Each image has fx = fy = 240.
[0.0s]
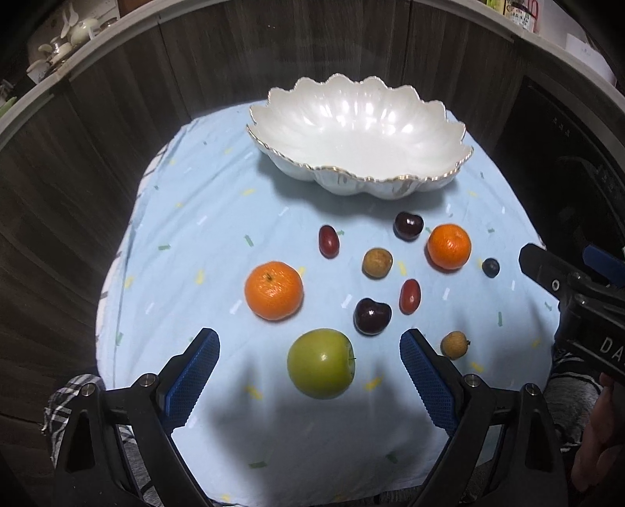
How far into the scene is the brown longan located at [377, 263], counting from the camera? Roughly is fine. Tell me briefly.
I'd estimate 20 centimetres.
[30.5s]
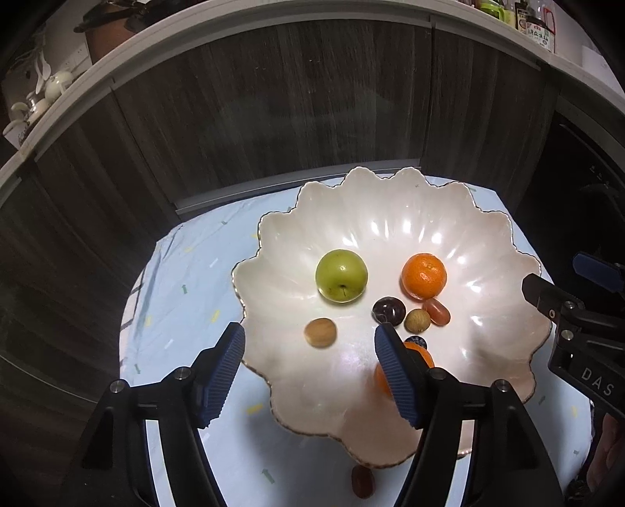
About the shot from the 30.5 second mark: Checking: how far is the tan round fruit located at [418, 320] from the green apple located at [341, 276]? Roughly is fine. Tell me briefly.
My estimate is 8 centimetres.
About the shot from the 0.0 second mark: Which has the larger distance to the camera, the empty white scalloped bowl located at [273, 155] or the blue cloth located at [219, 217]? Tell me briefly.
It would be the blue cloth.
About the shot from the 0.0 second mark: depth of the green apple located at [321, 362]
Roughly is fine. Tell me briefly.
Roughly 14 centimetres from the viewpoint.
